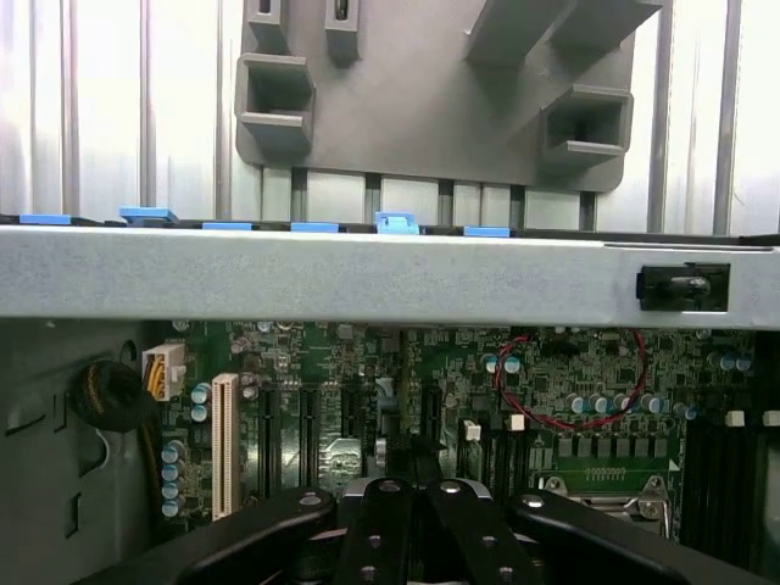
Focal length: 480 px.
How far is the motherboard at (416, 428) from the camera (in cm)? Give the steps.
Actual size ≈ 27.3 cm
Edges: (162, 425), (685, 433)
Size in pixels = sqrt((685 - 162)^2 + (433 - 425)^2) = 523 px
Depth = focal length * actual size / size in pixels = 480 * 27.3 / 523 = 25.1 cm
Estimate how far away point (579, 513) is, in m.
0.096
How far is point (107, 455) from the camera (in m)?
0.192
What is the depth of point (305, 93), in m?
0.242
